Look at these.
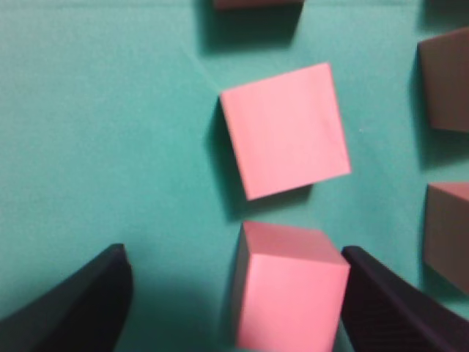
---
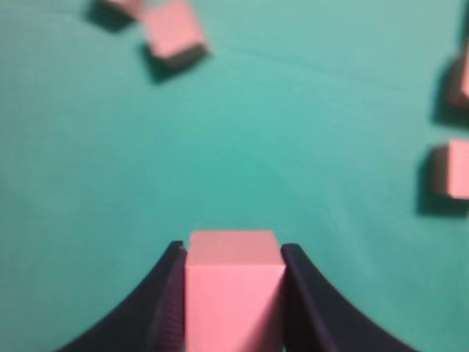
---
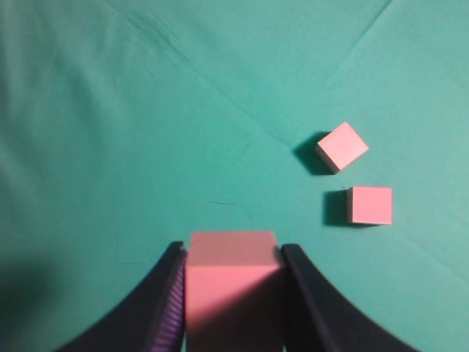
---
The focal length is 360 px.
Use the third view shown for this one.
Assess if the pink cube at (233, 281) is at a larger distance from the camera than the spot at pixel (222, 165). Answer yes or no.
no
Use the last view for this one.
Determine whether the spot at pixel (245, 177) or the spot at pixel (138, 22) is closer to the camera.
the spot at pixel (245, 177)
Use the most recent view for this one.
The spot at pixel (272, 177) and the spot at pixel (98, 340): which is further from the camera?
the spot at pixel (272, 177)
